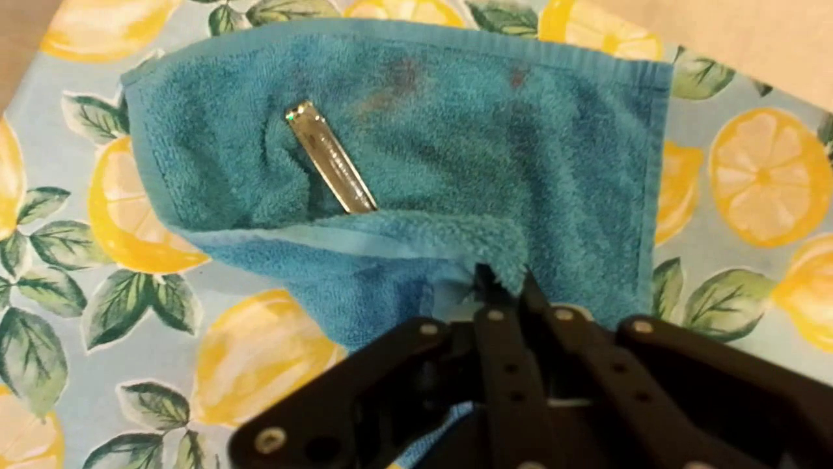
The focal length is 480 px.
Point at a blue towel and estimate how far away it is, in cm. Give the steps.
Pixel: (498, 127)
Edges: (138, 163), (655, 211)
Span in the image = √((655 - 138)² + (211 - 163)²) = 519 px
Real span ≈ 27.3 cm
Distance = focal length · real span / span in the image = 480 · 27.3 / 519 = 25.2 cm
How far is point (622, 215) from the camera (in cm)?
26.3
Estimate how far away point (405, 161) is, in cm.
25.7
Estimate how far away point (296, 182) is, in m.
0.25
